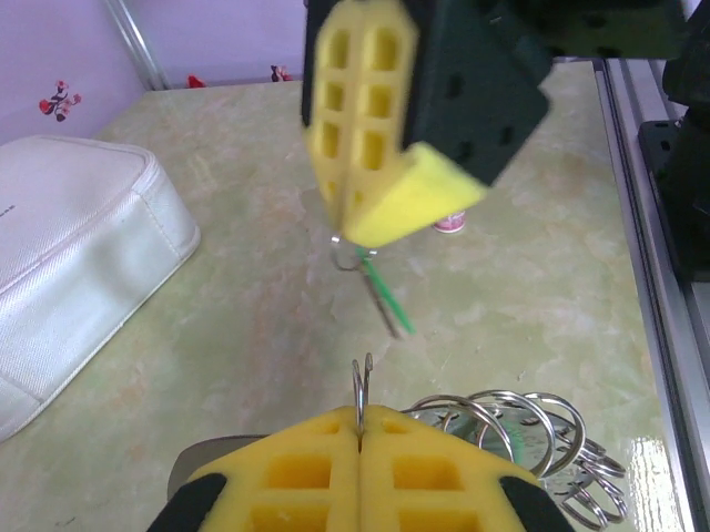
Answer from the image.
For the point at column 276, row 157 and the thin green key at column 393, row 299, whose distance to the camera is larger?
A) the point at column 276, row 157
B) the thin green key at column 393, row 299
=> A) the point at column 276, row 157
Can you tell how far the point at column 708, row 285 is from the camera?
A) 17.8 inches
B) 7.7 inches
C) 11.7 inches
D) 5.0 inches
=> C) 11.7 inches
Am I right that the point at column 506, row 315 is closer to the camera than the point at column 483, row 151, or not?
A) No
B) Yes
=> A) No
